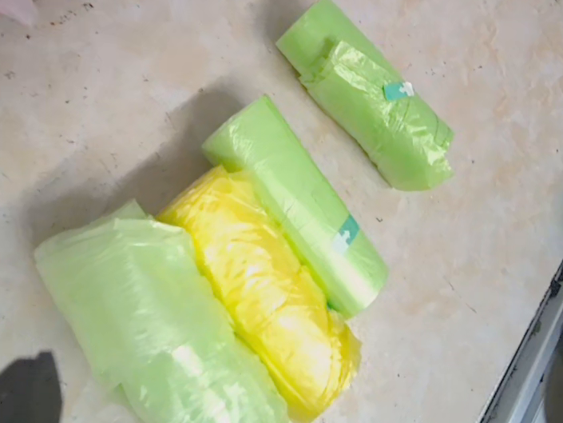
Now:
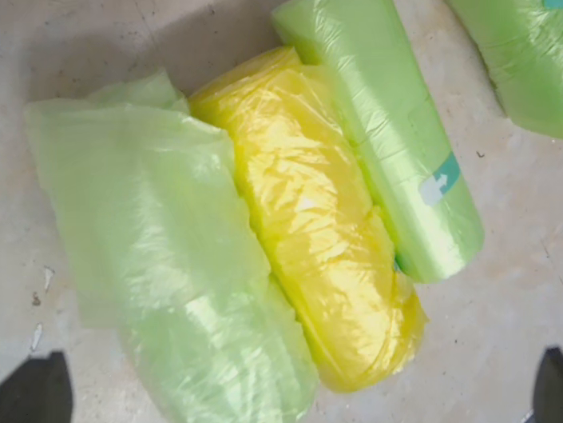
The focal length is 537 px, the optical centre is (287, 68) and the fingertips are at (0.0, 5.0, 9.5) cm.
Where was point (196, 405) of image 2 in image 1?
out of view
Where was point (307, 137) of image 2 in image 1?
[242, 222]
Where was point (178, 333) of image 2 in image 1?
[175, 380]
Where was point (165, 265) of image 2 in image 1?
[159, 322]
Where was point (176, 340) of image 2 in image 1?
[174, 387]
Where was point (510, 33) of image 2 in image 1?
[371, 124]
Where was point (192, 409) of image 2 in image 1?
out of view
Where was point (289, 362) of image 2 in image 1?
[261, 393]
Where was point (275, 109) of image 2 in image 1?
[216, 207]
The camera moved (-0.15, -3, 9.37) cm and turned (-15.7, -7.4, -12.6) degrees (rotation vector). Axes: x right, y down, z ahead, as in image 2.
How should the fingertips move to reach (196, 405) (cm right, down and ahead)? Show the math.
In image 1: out of view, so can't triangulate
Depth by eye ≈ 17.3 cm
Right of the camera ≈ -2.9 cm
Down from the camera ≈ 10.1 cm
Offset = (right, down, depth) − fingertips = (-2.9, 10.1, 17.3) − (0.0, 5.0, 9.5) = (-2.9, 5.1, 7.8) cm
If I closed now, would that point be between the fingertips? no
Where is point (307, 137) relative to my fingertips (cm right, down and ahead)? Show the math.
In image 1: (242, 222)
Lens distortion: small, but non-square pixels can throw off triangulation
Depth by eye ≈ 20.1 cm
Right of the camera ≈ 0.7 cm
Down from the camera ≈ 2.4 cm
Offset = (right, down, depth) − fingertips = (0.7, 2.4, 20.1) − (0.0, 5.0, 9.5) = (0.7, -2.6, 10.6) cm
If I closed now, would that point be between the fingertips? no
